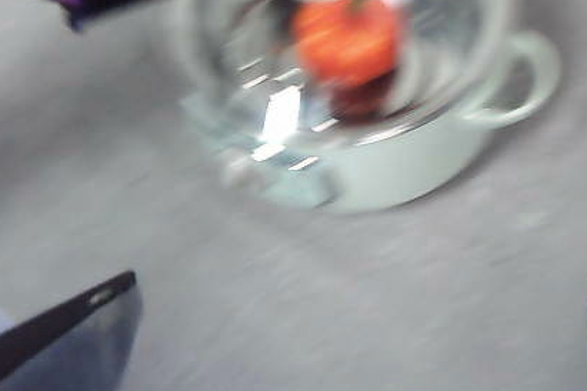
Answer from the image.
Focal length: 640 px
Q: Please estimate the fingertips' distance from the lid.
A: The straight-line distance between the gripper tips and the lid is 13.5 inches.
